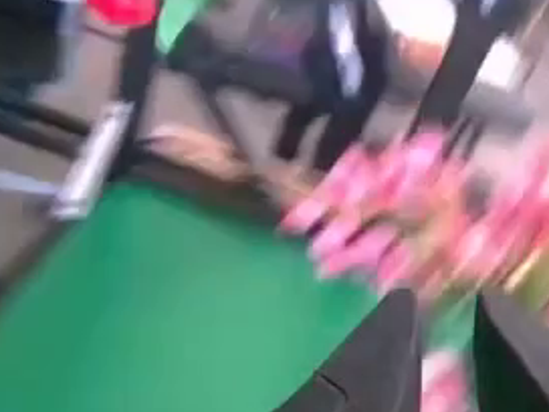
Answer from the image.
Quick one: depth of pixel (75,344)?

669 mm.

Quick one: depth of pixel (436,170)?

386 mm.

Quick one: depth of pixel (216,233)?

876 mm.

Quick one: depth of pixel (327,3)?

378 mm.

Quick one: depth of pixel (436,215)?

385 mm.

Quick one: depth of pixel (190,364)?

682 mm.

